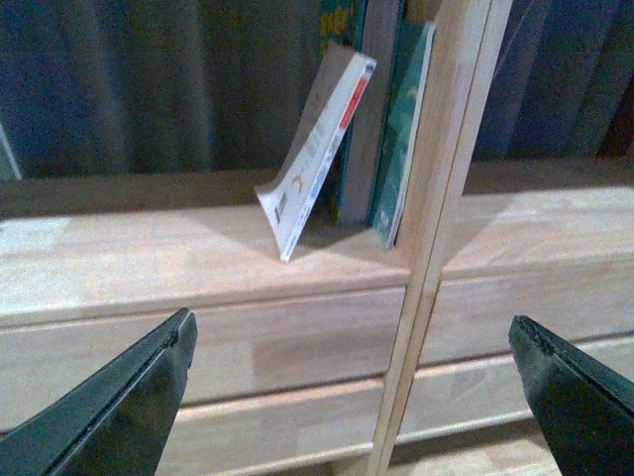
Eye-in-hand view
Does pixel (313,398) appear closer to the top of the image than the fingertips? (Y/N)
N
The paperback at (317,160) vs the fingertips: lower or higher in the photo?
higher
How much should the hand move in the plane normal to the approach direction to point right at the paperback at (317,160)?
left 0.7 cm, down 5.2 cm
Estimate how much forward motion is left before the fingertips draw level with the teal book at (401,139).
31.2 cm
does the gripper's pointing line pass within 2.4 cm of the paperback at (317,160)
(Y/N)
N
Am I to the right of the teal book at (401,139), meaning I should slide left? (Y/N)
N
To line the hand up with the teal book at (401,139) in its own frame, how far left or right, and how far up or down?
right 7.6 cm, down 3.7 cm
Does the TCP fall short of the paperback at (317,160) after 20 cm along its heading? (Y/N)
Y
